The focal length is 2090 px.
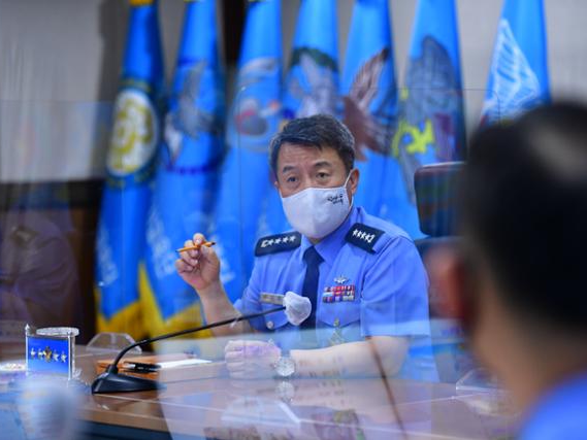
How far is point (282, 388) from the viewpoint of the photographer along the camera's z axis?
15.0 ft

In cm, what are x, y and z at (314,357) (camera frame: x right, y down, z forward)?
(5, 31, 477)

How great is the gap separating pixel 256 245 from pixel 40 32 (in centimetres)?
593

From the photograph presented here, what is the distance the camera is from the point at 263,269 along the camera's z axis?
16.5ft

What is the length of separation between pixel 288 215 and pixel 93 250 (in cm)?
433

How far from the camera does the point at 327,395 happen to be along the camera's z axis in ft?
14.3

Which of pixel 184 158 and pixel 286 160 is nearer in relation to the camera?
pixel 286 160

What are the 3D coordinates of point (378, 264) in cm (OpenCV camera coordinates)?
(19, 10, 473)

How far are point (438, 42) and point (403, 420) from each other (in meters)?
4.13

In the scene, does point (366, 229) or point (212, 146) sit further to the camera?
point (212, 146)

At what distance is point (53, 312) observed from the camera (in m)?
7.85

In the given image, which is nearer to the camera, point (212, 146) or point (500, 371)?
point (500, 371)

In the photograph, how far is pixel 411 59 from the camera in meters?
8.08

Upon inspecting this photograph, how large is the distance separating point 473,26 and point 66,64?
3.07 metres

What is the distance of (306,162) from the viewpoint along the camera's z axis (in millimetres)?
4832

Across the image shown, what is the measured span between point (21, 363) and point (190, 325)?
74cm

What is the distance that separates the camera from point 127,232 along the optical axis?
9471mm

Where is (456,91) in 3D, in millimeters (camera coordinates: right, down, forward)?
(391, -310, 5026)

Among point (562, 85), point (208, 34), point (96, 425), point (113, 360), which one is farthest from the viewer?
point (208, 34)

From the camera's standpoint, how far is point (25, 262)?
7995 millimetres

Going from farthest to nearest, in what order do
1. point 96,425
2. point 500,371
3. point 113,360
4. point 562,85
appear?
point 562,85 > point 113,360 > point 96,425 > point 500,371

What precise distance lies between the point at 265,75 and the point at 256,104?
2599 millimetres

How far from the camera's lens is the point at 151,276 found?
9080 millimetres
